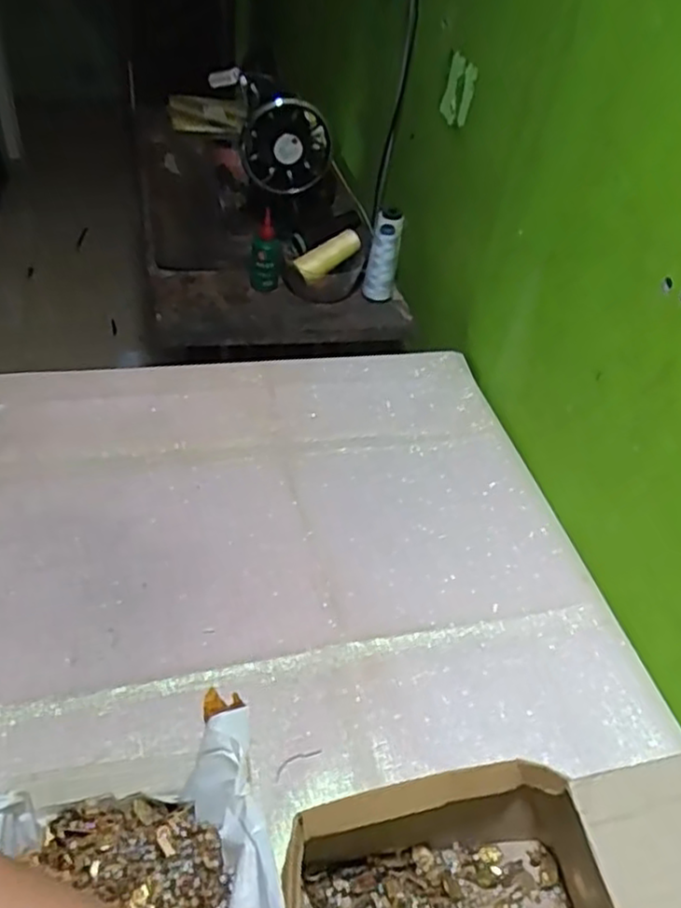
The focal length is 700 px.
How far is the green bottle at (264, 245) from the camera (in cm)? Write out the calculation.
Opposite edges: (269, 209), (259, 292)
Real size ≈ 12.6 cm
Size in pixels = √((269 − 259)² + (292 − 209)²) = 84 px
Distance from the camera = focal length × real size ÷ size in pixels = 700 × 12.6 ÷ 84 = 105.0 cm
